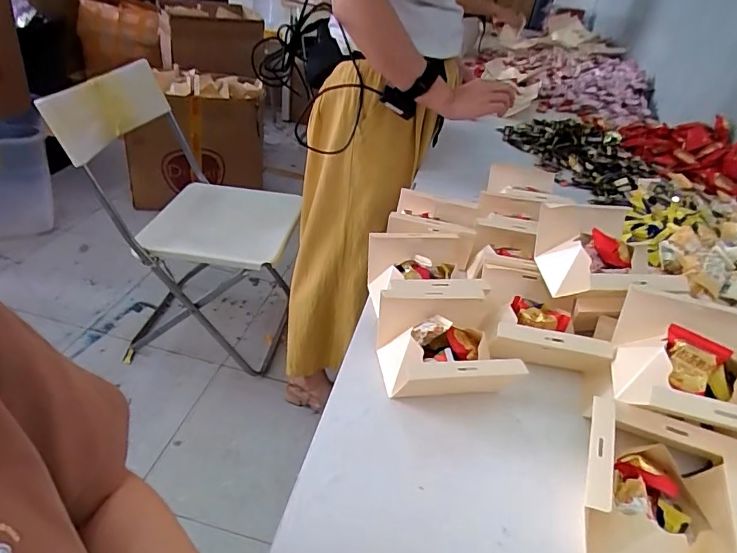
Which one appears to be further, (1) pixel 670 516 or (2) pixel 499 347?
(2) pixel 499 347

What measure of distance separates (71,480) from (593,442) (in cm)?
40.2

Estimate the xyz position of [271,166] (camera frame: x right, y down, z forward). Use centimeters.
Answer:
(-50.3, -57.0, 250.2)

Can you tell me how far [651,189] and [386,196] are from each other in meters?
0.551

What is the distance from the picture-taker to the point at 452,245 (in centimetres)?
68.9

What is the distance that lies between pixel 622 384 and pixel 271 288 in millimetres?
1365

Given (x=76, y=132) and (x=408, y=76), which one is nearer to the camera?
(x=408, y=76)

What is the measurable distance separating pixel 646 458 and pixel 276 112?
8.841 ft

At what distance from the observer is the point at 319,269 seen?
118.3 centimetres

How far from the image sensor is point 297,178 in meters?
2.435

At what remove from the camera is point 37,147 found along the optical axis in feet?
5.348

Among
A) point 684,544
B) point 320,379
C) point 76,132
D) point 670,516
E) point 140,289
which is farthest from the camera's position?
point 140,289

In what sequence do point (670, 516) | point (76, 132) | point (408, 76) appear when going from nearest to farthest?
1. point (670, 516)
2. point (408, 76)
3. point (76, 132)

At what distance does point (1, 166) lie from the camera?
61.89 inches

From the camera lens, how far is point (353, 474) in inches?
17.51

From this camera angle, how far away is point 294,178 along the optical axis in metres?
2.451

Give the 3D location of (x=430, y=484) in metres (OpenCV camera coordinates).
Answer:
(0.057, 0.191, 0.446)

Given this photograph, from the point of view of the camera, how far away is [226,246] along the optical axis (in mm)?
1400

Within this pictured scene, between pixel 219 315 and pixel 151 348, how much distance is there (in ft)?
0.777

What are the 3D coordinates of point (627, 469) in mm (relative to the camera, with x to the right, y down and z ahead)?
(236, 176, 441)

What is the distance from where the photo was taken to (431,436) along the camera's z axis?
49.0cm

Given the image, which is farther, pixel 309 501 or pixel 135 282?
pixel 135 282

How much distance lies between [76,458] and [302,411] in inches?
41.63
